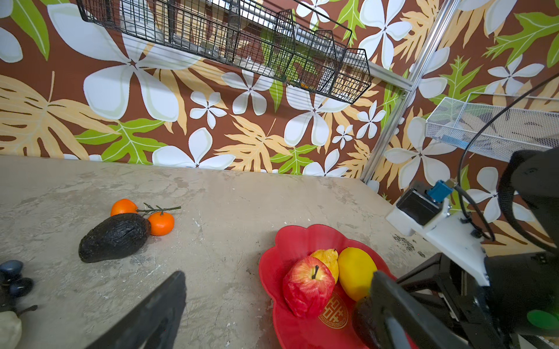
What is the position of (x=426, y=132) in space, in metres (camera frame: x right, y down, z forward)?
(0.445, -0.112, 0.589)

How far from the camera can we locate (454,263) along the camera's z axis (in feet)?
0.647

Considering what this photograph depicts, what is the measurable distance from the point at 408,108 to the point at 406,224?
2.457 ft

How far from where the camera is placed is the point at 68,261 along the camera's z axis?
0.266m

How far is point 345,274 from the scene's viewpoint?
328mm

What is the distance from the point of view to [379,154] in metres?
0.861

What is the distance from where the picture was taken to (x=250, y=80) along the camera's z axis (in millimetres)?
548

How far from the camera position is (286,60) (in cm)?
55.0

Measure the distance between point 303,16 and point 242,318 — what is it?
0.636 m

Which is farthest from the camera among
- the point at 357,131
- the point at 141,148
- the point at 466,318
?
the point at 357,131

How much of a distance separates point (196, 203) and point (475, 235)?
45.0 cm

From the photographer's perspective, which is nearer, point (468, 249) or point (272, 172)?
point (468, 249)

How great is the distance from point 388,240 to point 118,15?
2.561 ft

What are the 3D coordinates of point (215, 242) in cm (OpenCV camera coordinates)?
(-11.5, 12.1, 36.0)

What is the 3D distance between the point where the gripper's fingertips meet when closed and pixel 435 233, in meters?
0.182

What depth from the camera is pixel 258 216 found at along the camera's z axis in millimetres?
460

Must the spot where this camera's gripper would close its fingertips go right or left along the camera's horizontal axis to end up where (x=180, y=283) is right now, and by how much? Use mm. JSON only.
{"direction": "left", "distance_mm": 44}

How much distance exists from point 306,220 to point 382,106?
56.3 cm

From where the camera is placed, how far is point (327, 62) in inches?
23.55

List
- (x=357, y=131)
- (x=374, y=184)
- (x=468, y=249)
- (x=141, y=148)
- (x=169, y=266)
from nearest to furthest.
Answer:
(x=468, y=249) < (x=169, y=266) < (x=141, y=148) < (x=357, y=131) < (x=374, y=184)

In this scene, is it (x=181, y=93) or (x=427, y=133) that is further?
(x=427, y=133)

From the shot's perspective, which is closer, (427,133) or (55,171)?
(55,171)

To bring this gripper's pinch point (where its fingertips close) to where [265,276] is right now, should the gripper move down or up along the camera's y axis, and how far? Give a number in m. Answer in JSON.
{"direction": "down", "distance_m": 0.086}

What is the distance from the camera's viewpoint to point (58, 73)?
402 millimetres

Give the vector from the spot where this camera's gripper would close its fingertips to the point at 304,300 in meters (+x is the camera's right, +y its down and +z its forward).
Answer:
(0.036, 0.110, 0.168)

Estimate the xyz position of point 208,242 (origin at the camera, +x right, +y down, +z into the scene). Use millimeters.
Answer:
(-126, 119, 356)

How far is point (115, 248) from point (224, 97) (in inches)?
16.08
